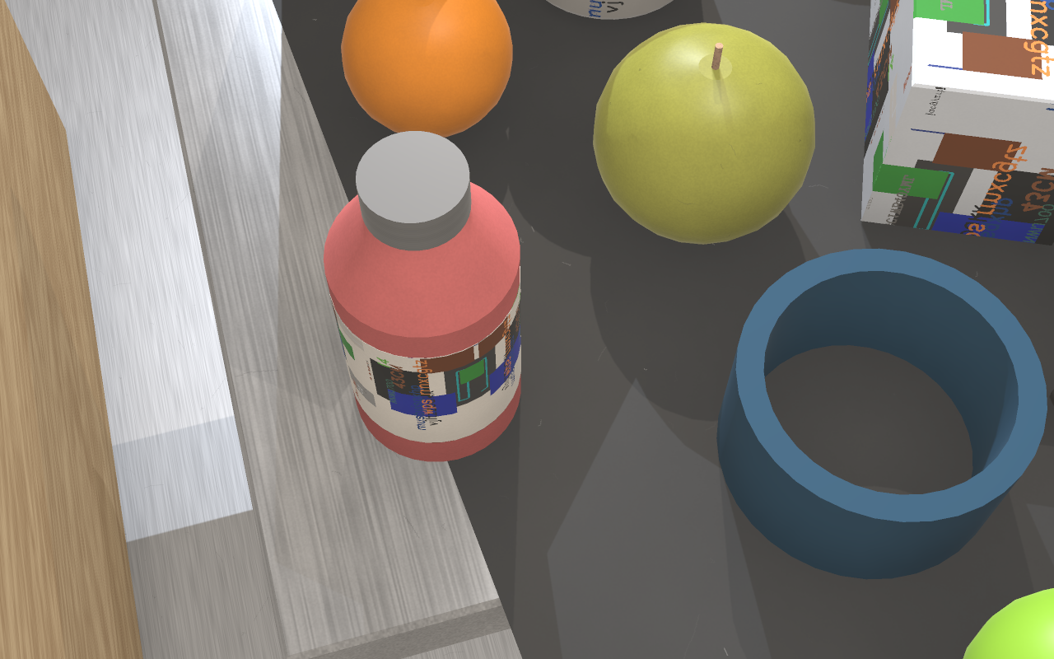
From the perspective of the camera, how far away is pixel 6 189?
1.093 m

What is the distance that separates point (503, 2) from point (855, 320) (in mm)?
199

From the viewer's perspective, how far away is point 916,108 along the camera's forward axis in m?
0.437

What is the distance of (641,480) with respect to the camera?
444mm

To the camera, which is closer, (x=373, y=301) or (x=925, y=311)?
(x=373, y=301)

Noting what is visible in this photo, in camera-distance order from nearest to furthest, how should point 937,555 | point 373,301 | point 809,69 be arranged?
point 373,301
point 937,555
point 809,69

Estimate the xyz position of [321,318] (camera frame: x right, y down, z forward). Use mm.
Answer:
(-72, -4, 475)

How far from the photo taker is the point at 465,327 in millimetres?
377

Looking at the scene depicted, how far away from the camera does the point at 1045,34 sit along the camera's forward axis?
1.440 feet

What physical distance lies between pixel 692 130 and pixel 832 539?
13.5 cm

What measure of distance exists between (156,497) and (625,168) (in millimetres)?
909

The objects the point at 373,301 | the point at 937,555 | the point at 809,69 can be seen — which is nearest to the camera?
the point at 373,301

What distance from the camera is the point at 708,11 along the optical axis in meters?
0.545

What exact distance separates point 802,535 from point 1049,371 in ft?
0.384

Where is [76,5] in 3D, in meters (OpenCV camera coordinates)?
(-0.514, -0.370, 1.553)

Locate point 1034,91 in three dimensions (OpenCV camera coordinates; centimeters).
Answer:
(16.0, -7.5, 42.7)

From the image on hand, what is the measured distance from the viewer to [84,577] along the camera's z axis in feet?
3.380

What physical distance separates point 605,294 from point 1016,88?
15.1 centimetres

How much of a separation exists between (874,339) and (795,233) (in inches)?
2.06

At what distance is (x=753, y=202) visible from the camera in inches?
17.58

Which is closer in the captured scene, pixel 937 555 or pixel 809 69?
pixel 937 555

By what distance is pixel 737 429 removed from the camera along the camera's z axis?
1.363ft

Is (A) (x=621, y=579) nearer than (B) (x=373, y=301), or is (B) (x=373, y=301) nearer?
(B) (x=373, y=301)
